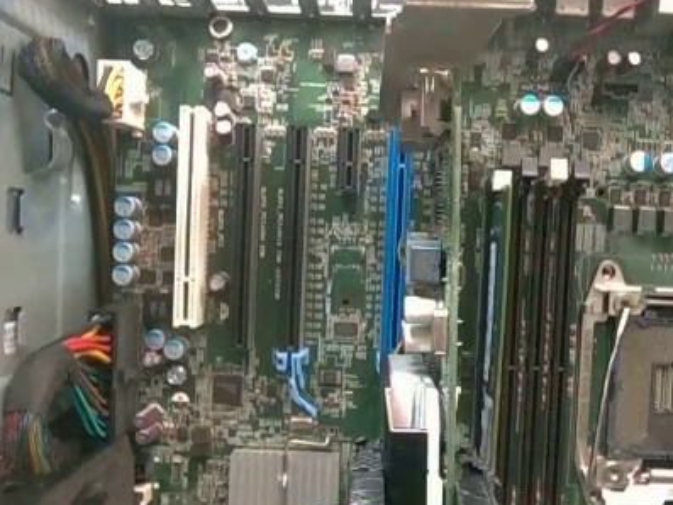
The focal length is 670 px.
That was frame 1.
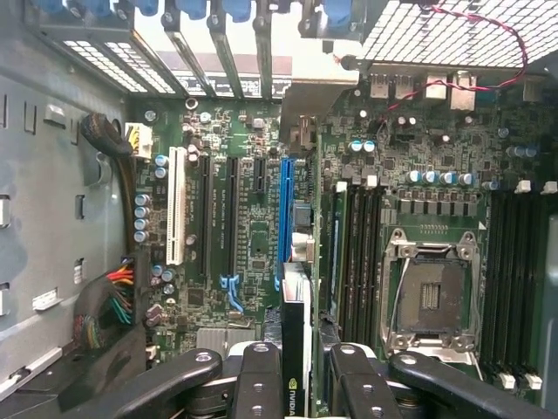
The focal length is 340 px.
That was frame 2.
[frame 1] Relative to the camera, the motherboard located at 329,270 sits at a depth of 27.4cm.
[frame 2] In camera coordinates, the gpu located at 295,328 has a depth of 12.6cm.
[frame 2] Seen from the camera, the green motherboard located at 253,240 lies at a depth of 26.5cm.
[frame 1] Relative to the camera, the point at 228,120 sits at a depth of 26.5cm.
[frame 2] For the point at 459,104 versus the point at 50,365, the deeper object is the point at 459,104.
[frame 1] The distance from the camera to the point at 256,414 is 27.7cm.
